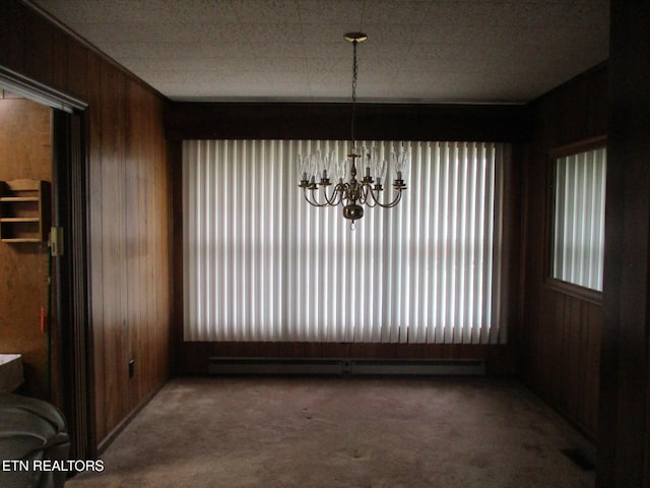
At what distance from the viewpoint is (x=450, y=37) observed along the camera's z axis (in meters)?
2.69

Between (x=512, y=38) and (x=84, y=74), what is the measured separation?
249 cm

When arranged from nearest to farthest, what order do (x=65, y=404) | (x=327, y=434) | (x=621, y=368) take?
1. (x=621, y=368)
2. (x=65, y=404)
3. (x=327, y=434)

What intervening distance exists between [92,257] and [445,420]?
9.00 feet

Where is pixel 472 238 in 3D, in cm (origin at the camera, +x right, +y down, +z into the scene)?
(137, -5, 443)

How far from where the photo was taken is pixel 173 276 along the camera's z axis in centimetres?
452

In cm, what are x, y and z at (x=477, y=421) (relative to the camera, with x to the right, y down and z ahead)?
(116, 134, 362)

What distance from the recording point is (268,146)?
4.41m

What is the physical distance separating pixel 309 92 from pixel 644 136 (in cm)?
277

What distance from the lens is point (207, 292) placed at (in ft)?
14.8

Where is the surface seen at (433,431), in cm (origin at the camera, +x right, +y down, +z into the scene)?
(78, 135, 344)

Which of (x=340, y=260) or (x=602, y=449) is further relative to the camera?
(x=340, y=260)

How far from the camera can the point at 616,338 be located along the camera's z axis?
186 cm

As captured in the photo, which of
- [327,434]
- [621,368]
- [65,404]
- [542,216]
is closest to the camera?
[621,368]

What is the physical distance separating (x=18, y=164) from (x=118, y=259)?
33.1 inches

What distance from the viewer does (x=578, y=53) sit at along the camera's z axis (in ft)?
9.65

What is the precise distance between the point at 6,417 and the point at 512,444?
3066 millimetres

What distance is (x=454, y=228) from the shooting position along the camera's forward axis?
442cm

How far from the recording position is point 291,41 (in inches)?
109

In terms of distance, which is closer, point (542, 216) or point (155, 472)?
point (155, 472)

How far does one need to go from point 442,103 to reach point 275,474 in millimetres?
3346

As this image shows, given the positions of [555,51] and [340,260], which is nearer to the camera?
[555,51]

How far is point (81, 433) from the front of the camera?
2.86 m
